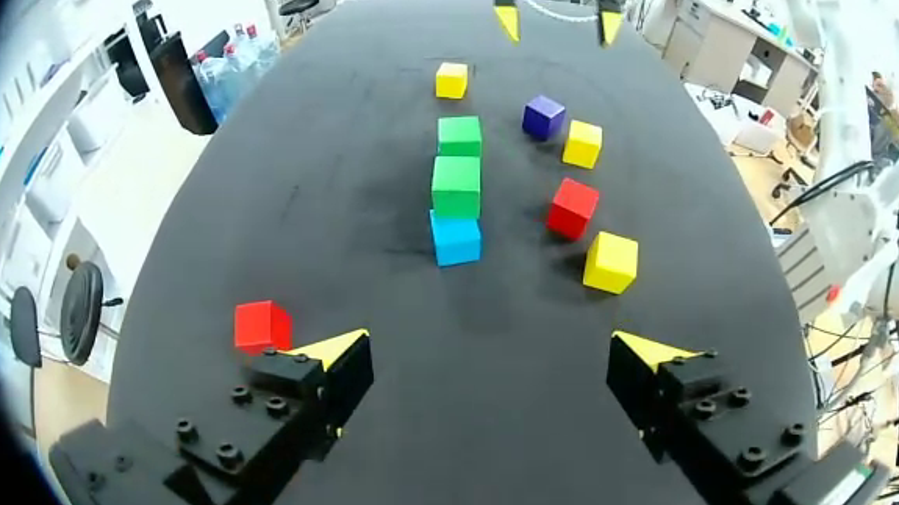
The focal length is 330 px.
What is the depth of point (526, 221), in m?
0.263
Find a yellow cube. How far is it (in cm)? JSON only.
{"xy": [610, 263], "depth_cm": 21.0}
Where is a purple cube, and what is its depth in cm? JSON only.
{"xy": [544, 114], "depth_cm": 30.2}
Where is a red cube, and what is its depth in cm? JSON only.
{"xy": [573, 208], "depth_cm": 23.5}
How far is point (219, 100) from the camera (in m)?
1.307
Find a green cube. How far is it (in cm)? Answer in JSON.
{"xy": [454, 174], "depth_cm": 20.8}
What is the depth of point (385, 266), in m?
0.230
